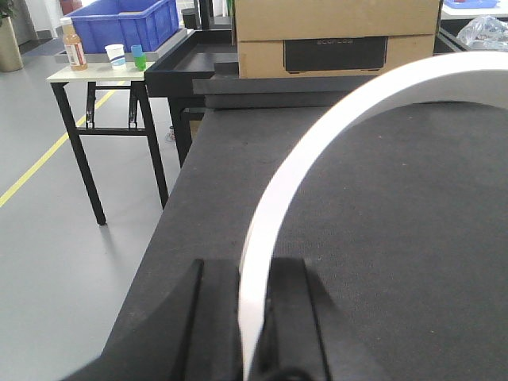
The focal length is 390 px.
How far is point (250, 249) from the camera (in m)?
0.098
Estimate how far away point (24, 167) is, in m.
2.407
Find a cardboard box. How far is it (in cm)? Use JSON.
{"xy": [332, 24], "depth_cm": 91.0}
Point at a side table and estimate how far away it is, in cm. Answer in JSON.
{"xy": [78, 75], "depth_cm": 148.2}
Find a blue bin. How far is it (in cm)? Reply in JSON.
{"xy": [143, 28], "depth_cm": 151.3}
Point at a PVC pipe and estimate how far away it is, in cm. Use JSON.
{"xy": [266, 221], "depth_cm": 10.4}
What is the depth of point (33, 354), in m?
1.284
